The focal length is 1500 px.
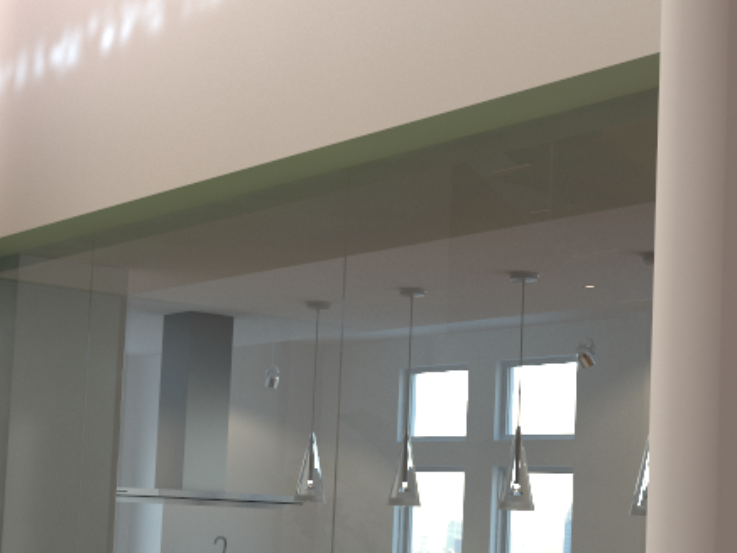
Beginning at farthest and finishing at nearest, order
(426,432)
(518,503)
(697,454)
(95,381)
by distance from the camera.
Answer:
(95,381), (426,432), (518,503), (697,454)

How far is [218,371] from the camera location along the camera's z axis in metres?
3.69

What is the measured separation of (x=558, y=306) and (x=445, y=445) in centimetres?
39

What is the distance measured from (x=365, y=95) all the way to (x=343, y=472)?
2.65ft

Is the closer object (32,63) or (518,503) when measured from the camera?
(518,503)

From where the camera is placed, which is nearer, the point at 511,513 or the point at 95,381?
the point at 511,513

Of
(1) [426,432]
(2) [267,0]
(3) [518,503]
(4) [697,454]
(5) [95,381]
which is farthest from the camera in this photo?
(5) [95,381]

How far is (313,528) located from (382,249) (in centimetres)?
64

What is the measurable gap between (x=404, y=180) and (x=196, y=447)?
96 centimetres

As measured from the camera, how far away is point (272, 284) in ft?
11.7

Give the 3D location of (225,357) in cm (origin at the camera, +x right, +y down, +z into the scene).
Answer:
(-35, 20, 367)

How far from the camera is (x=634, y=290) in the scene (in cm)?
266

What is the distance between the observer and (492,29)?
2826 mm

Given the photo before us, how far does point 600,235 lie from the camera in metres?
2.74

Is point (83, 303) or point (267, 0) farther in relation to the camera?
point (83, 303)

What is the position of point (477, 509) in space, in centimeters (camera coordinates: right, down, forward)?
(21, 45, 290)

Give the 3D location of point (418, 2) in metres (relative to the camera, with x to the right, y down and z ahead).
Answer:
(0.10, -0.54, 3.01)

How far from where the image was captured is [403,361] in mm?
3135

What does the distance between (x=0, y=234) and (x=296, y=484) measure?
1556 mm

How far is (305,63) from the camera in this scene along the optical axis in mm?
3299

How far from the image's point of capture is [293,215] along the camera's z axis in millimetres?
3522

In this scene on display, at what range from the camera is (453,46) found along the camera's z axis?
2.91 metres

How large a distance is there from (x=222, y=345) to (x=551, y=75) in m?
1.32
